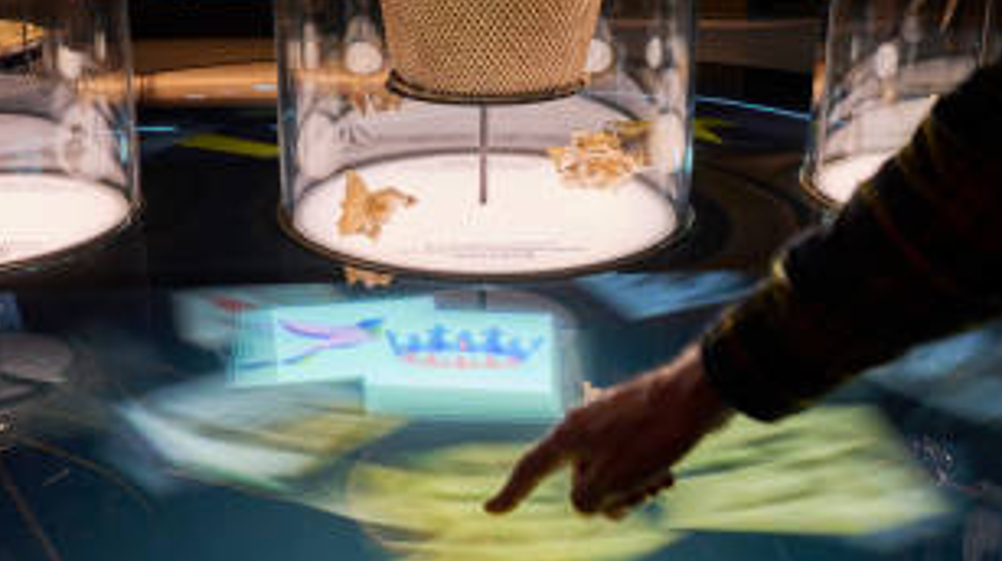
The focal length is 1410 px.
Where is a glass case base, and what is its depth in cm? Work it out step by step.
Position in the image: (494, 223)
Edges: (295, 213), (677, 226)
Apparent size = √((677 - 295)² + (226 - 213)²) = 382 px
True size ≈ 41.8 cm
Distance = focal length · true size / apparent size = 1410 · 41.8 / 382 = 154.3 cm
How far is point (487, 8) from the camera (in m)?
1.37
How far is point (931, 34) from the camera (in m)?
1.75
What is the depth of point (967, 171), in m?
0.57
